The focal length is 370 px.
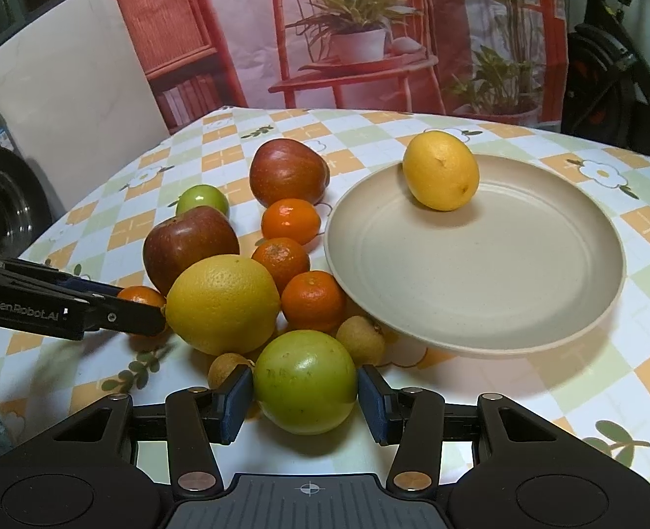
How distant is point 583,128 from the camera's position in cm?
100.7

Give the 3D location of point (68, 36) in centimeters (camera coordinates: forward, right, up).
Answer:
(79.6, -81.5, 76.8)

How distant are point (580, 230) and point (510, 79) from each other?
3.199 feet

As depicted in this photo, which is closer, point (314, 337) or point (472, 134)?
point (314, 337)

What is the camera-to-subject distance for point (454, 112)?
97.1 centimetres

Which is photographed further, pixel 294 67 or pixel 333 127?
pixel 294 67

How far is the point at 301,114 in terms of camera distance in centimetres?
51.8

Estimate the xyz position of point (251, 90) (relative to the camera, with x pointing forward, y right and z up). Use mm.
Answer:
(829, -176, 436)

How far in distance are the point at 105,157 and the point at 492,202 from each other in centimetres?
129.0

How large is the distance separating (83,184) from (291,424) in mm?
1394

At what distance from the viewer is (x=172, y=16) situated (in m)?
0.657

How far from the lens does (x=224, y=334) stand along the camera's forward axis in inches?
6.94

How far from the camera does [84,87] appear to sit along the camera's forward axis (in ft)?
3.046

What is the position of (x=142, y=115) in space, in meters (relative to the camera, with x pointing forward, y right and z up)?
(1.049, -0.605, 0.513)

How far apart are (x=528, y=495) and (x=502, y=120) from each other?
3.967ft

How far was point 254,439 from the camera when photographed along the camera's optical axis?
0.164 m

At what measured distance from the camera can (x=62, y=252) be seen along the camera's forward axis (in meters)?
0.360

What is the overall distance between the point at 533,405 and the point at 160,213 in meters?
0.374

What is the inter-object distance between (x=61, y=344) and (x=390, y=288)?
0.264 m

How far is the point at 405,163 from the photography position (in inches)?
10.28

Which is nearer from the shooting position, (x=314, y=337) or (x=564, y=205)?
(x=314, y=337)

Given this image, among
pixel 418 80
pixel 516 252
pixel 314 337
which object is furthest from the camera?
pixel 418 80

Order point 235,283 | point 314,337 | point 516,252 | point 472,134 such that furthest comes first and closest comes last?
point 472,134, point 516,252, point 235,283, point 314,337
